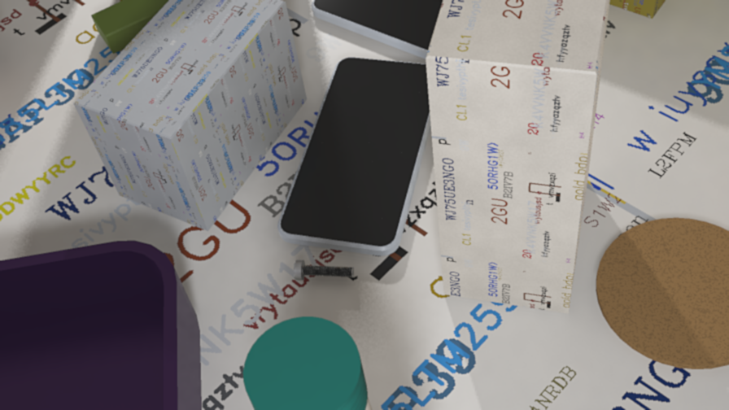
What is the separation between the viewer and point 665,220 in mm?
528

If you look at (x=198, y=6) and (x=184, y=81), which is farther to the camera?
(x=198, y=6)

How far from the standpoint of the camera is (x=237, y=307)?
0.529 meters

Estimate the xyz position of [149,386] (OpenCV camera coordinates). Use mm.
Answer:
(-113, 96, 500)

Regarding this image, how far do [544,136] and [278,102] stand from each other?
0.760ft

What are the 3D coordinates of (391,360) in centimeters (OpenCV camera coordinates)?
(1.4, 8.2, 49.8)

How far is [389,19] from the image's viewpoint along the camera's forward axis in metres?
0.649

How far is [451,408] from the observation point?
18.81 inches

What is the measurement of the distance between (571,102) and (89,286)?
0.942ft

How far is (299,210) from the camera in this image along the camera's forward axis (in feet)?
1.822

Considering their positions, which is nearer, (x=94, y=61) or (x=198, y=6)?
(x=198, y=6)

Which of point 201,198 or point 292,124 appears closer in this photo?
point 201,198

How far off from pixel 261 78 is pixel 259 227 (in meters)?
0.088

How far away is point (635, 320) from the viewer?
492 mm

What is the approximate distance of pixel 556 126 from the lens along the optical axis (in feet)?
1.287

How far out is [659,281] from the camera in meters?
0.505

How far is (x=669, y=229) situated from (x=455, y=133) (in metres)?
0.177

